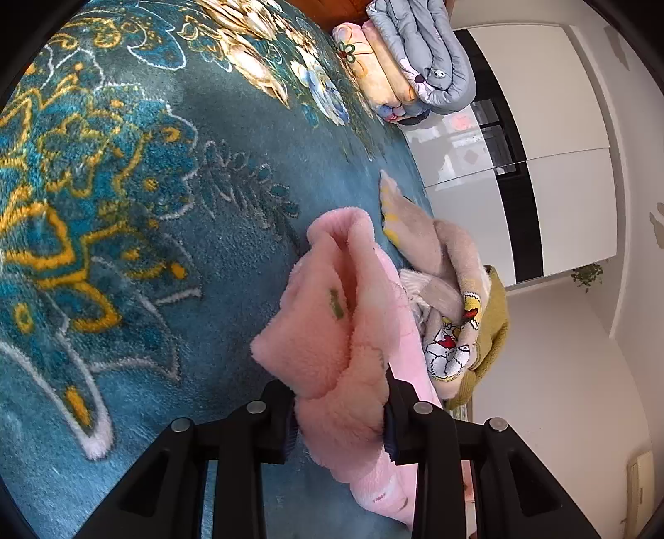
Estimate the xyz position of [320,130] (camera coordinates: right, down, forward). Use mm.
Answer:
(-20, -209, 282)

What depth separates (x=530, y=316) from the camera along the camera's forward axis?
2.63m

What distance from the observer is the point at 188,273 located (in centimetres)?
9.7

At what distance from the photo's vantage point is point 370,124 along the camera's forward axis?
58.9 centimetres

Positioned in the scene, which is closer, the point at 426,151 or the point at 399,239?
the point at 399,239

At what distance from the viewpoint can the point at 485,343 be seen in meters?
0.52

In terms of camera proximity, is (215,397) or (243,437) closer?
(243,437)

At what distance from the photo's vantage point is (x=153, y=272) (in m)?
0.08

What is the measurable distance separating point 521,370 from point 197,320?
10.071 ft

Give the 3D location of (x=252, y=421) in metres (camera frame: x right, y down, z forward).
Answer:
(-0.026, 0.041, 0.070)

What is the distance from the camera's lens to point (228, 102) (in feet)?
0.45

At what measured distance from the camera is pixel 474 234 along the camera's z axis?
1.72 m

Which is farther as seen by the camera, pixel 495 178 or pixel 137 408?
pixel 495 178

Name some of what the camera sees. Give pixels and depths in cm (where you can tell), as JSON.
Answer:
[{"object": "teal floral blanket", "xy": [145, 207], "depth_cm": 8.0}, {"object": "pink fleece garment", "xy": [332, 332]}, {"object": "folded grey quilt", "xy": [423, 50]}, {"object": "beige cartoon-print garment", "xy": [448, 290], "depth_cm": 40.6}, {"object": "mustard knit sweater", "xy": [496, 328], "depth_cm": 56.0}, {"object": "rolled floral blanket", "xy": [374, 71]}]

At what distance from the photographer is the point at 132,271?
0.07m

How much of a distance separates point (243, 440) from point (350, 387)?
0.04 metres

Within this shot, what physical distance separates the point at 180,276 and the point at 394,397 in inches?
3.88

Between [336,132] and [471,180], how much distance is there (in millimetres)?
1605
